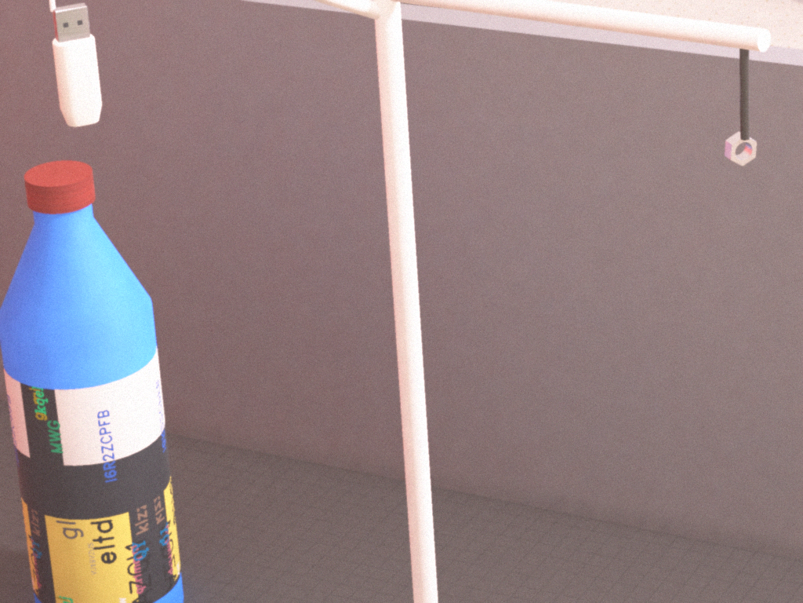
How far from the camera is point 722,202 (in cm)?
128.6

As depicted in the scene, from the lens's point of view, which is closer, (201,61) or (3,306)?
(3,306)

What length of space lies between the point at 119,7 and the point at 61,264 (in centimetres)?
22.1

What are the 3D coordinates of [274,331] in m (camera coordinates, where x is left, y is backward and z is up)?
(0.065, -1.442, -0.016)

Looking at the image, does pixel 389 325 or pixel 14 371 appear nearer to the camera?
pixel 14 371

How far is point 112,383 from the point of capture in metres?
1.240

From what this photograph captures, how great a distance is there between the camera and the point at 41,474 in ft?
4.134

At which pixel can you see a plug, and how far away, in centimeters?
(76, 66), 101.2 centimeters

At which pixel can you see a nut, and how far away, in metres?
(746, 155), 0.970 metres

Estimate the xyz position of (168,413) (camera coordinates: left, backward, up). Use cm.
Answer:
(12.5, -149.9, -6.0)

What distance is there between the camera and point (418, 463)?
3.707 ft

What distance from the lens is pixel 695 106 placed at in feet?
4.176

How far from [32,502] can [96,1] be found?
279 millimetres

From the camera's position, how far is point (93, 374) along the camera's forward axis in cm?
123.4

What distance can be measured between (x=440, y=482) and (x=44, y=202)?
30.6cm

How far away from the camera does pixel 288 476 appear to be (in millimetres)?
1428

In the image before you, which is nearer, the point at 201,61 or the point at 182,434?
the point at 201,61

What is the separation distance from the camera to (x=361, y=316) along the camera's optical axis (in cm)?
141.2

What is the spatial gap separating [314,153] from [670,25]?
0.442 metres
